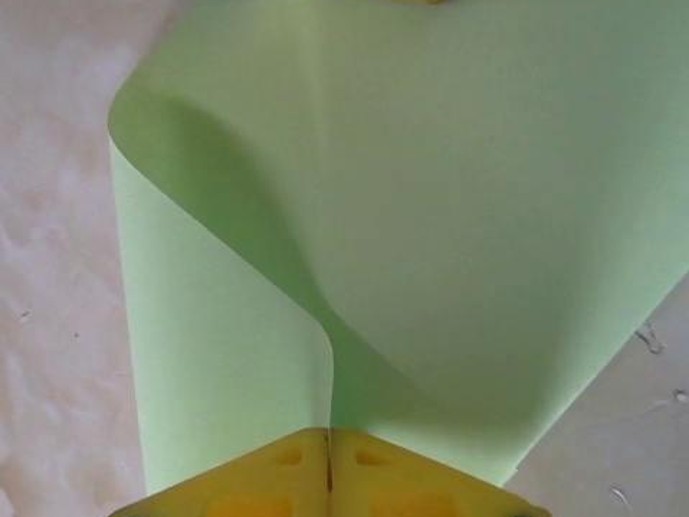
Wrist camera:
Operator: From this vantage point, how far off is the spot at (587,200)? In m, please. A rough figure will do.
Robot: 0.09 m
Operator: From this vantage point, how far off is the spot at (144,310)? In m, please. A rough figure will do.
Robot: 0.12 m
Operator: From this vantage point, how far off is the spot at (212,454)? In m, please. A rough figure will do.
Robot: 0.11 m
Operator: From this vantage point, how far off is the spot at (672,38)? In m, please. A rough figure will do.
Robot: 0.08 m
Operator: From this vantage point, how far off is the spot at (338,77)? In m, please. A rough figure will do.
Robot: 0.10 m
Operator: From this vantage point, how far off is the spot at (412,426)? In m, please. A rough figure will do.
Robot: 0.10 m
